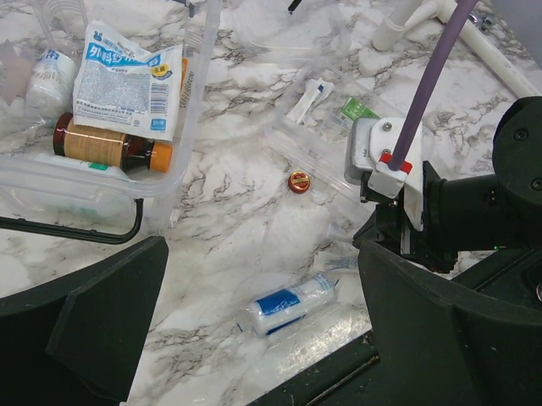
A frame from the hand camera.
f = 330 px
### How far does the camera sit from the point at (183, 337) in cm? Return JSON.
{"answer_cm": 30.1}

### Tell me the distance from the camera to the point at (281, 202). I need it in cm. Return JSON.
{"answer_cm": 37.8}

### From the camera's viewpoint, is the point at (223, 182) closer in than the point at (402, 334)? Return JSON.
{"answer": false}

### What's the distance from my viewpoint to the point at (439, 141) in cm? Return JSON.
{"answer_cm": 49.1}

